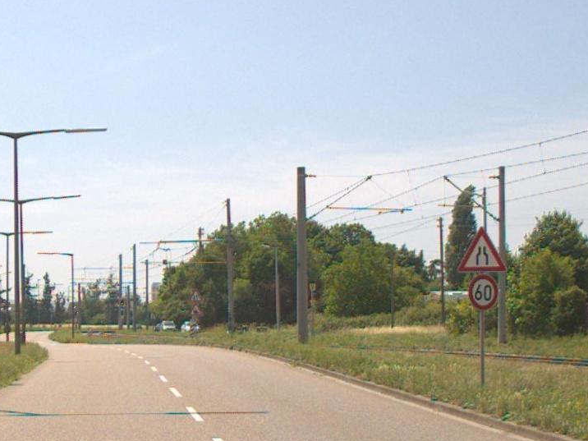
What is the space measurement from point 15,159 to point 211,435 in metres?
37.9

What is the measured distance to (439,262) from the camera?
909 inches

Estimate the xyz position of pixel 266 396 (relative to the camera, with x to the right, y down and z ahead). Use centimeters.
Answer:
(-51, 310, 2454)

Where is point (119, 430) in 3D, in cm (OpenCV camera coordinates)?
(-233, 269, 1762)

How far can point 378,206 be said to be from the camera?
56.2 metres

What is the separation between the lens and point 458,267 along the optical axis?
23.0 meters

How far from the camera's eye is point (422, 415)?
20.2 meters

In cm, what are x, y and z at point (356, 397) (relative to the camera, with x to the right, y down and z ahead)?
(111, 304, 2414)

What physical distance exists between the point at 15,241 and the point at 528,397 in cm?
3690

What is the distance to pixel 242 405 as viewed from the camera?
22.4 metres

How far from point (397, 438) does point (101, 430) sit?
3.95m

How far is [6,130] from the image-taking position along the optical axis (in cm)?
5329

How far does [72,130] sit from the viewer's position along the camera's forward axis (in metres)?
53.6

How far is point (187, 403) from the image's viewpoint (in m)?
22.8

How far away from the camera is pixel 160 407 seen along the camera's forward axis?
2210cm
